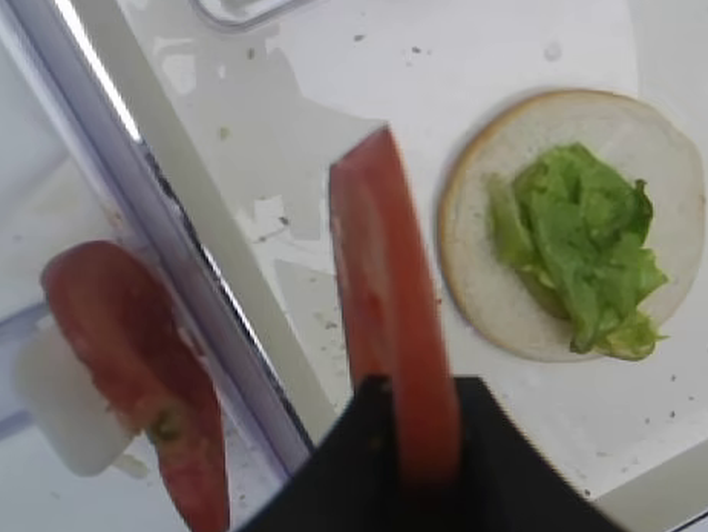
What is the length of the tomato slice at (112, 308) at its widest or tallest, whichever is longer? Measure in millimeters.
76 millimeters.

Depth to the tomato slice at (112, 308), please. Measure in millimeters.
193 millimeters.

